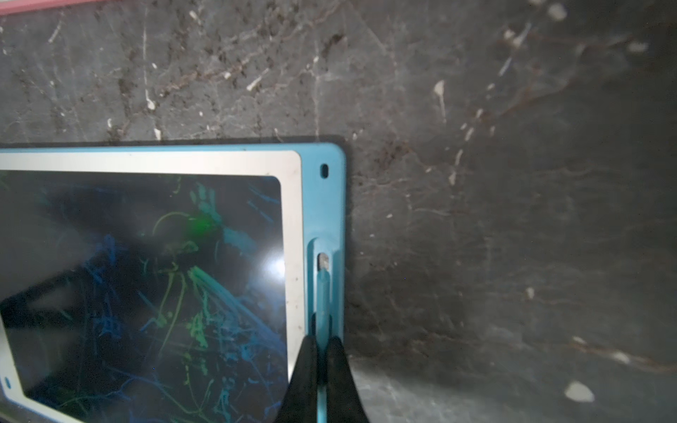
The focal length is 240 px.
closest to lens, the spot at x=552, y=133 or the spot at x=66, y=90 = spot at x=552, y=133
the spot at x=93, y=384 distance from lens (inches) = 6
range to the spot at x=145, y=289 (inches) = 5
